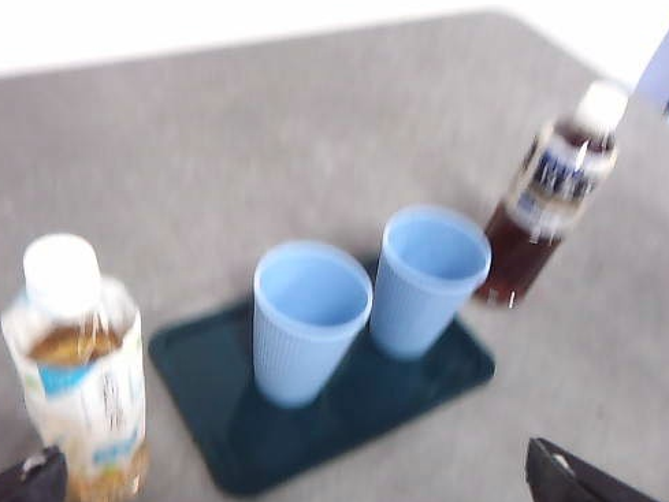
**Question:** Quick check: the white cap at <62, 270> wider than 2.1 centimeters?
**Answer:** Yep.

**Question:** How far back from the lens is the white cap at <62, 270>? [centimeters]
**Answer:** Roughly 27.8 centimeters.

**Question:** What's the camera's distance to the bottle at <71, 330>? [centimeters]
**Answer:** Roughly 29.9 centimeters.

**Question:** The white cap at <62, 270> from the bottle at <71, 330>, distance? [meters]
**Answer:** Roughly 0.035 meters.

